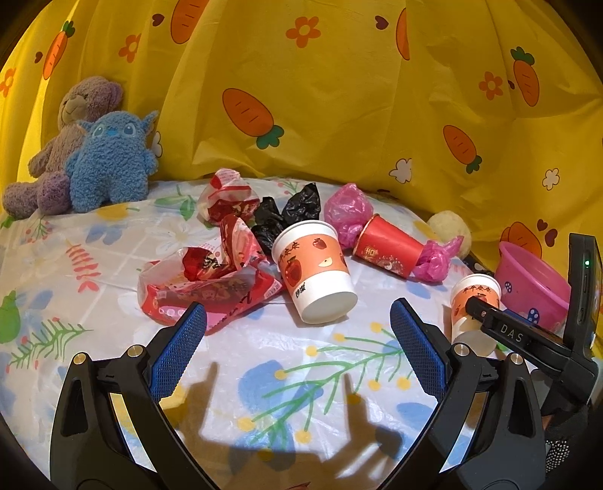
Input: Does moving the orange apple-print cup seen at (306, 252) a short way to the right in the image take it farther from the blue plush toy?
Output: yes
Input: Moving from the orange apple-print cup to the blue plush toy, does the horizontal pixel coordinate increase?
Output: no
